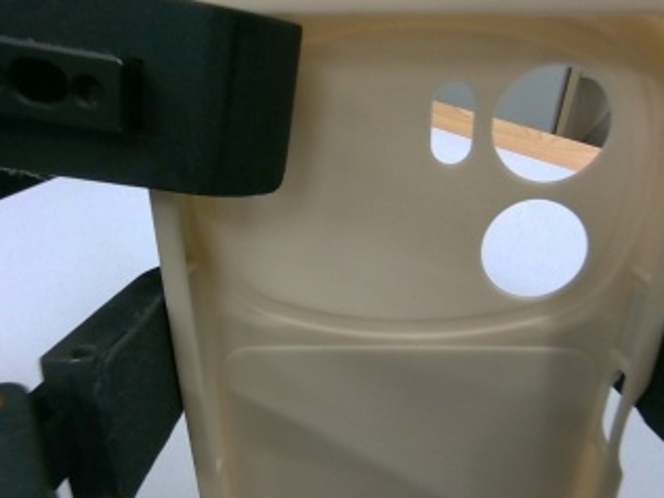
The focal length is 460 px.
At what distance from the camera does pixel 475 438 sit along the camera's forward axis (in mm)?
81

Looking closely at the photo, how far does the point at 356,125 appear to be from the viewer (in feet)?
0.216

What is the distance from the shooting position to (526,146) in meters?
0.454

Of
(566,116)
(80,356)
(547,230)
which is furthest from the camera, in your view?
(566,116)

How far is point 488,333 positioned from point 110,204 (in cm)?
37.6

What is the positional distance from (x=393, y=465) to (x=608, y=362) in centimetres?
4.2

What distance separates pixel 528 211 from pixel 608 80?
0.304 meters

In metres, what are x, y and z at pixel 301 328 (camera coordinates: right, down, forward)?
(-0.005, 0.013, 0.077)

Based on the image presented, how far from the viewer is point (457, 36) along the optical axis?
0.195 feet

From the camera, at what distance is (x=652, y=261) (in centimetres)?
6.5

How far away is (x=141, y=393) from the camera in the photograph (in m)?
0.066

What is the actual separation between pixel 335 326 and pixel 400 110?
1.42 inches

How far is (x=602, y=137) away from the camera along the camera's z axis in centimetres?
164.0

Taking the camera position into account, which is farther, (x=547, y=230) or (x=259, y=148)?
(x=547, y=230)

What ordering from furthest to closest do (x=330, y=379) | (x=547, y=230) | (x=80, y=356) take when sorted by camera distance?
(x=547, y=230), (x=330, y=379), (x=80, y=356)

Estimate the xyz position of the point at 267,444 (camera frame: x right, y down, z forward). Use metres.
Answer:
(-0.011, 0.035, 0.083)

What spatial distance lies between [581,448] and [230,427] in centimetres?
6.4

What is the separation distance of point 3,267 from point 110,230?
0.072 metres

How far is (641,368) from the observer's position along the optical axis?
0.070m

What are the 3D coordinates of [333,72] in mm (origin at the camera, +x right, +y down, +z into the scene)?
(0, -25, 64)

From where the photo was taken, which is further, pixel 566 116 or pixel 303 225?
pixel 566 116

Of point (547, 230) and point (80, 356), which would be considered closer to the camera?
point (80, 356)

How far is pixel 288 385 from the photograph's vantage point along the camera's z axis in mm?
79
